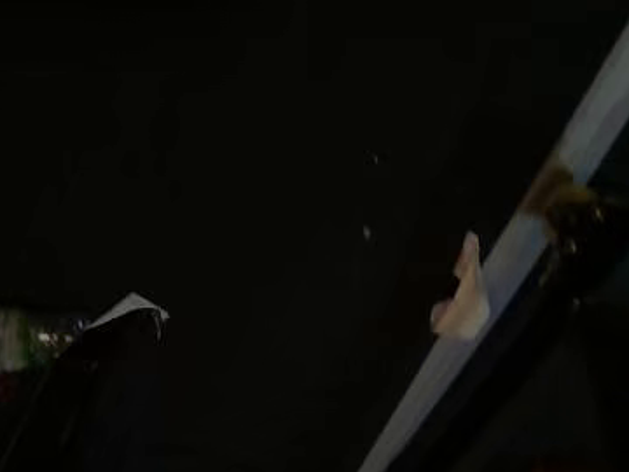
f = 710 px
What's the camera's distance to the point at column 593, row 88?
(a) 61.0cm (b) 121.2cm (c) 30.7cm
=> a
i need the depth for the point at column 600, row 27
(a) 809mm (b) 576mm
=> b
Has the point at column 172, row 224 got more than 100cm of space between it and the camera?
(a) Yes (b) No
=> b
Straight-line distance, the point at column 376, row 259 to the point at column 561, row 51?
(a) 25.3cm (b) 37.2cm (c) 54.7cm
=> a
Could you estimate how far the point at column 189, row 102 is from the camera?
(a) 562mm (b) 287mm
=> a
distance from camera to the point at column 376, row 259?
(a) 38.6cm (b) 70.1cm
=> b
